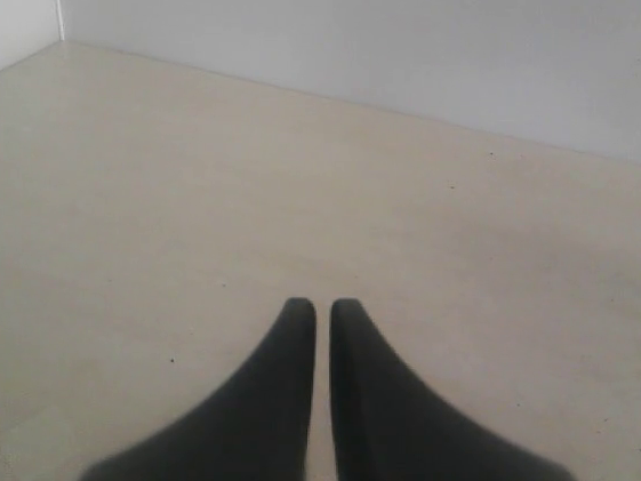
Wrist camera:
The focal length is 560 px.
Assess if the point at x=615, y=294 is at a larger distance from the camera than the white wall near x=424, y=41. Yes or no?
no
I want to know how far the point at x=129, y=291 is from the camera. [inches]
14.9in
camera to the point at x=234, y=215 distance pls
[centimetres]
46.0cm
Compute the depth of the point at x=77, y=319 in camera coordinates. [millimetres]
354mm
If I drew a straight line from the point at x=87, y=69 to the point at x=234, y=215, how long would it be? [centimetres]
30.9cm
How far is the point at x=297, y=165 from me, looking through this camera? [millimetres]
535mm
